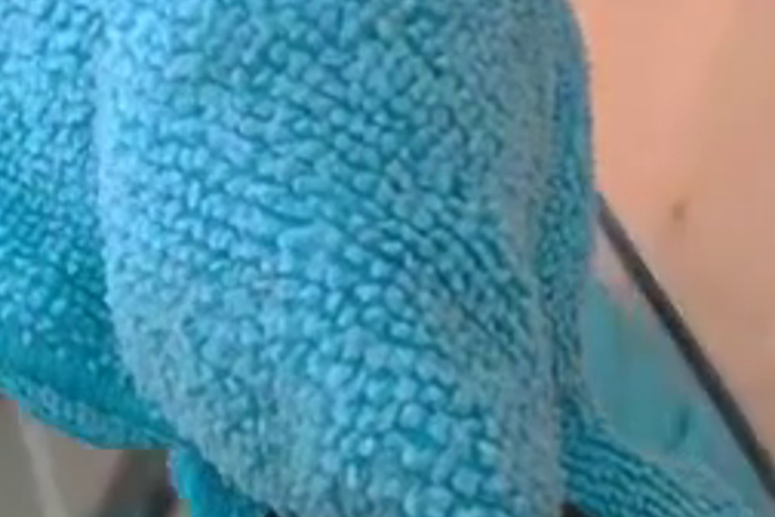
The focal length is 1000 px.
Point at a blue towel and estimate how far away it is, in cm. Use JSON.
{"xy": [241, 216], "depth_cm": 8.3}
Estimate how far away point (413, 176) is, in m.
0.08
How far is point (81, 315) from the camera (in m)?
0.10
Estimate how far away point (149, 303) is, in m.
0.09
